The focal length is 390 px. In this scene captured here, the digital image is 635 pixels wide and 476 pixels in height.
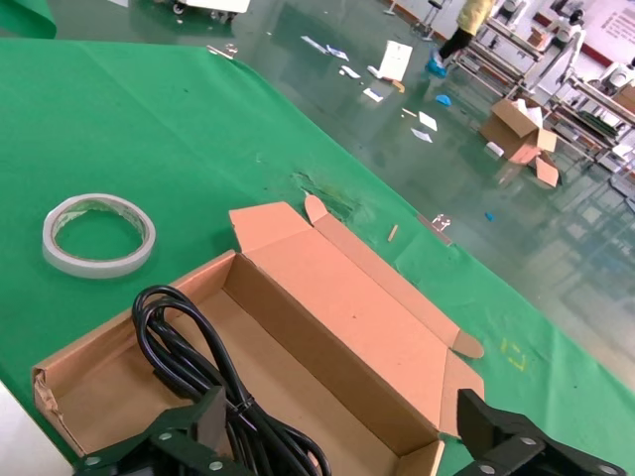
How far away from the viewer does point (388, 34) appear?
212.74 inches

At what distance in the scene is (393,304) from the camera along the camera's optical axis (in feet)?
1.570

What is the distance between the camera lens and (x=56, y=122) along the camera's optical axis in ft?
1.428

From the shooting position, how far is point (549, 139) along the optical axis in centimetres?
365.8

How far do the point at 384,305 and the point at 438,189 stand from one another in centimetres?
253.1

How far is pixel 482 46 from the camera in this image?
19.081ft

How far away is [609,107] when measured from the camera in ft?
17.426

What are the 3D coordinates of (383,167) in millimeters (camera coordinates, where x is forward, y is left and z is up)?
(2683, -440, 506)

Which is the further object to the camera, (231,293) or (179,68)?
(179,68)

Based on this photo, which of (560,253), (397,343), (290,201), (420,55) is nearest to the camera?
(397,343)

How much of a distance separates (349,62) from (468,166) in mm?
1570

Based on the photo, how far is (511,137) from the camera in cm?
373.6

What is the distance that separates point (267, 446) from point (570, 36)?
288.42 inches

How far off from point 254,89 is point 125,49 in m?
0.218

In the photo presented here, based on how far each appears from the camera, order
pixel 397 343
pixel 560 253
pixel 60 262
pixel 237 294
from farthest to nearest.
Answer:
pixel 560 253 > pixel 397 343 > pixel 237 294 > pixel 60 262

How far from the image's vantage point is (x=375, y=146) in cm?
285.8

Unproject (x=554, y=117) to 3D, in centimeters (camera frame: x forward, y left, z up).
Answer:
(567.8, -345.9, 181.6)

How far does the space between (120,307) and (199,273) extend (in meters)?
0.074

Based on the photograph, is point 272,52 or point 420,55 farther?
point 420,55

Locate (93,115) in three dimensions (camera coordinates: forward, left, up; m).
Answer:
(0.473, 0.277, 0.154)

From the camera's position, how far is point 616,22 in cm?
560.8

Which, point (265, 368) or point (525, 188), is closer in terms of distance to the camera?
point (265, 368)

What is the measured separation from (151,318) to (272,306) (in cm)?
12.2
